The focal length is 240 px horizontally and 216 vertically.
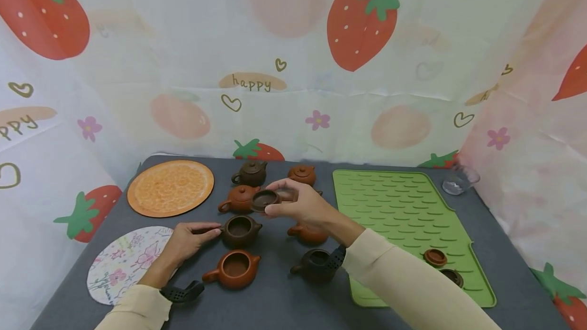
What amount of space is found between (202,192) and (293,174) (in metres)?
0.254

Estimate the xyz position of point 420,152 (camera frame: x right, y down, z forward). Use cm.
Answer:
(39.1, -4.1, 74.4)

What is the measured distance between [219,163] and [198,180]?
0.100m

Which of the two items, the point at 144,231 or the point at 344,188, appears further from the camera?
the point at 344,188

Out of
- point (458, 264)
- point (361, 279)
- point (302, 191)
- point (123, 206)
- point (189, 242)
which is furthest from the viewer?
point (123, 206)

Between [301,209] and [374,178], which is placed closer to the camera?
[301,209]

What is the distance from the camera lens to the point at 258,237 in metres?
0.571

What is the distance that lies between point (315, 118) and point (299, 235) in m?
0.347

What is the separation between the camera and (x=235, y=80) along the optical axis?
0.572 m

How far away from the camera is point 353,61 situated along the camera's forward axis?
528mm

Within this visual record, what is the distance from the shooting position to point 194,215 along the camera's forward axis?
0.616 m

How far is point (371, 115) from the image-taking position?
0.653m

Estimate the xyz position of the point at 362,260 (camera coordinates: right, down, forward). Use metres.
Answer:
(0.100, 0.153, 0.350)

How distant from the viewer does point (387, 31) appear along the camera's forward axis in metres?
0.492

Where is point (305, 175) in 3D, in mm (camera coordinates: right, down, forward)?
(34, 34, 675)

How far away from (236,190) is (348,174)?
0.343m

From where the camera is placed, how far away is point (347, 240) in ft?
1.236

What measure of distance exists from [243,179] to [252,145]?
13.2 centimetres

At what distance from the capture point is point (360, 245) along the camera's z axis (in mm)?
356

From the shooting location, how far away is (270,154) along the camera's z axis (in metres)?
0.767

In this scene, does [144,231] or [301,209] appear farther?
[144,231]

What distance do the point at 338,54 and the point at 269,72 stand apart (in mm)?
156

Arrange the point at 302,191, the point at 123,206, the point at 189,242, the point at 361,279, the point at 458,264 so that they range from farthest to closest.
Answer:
the point at 123,206
the point at 458,264
the point at 189,242
the point at 302,191
the point at 361,279
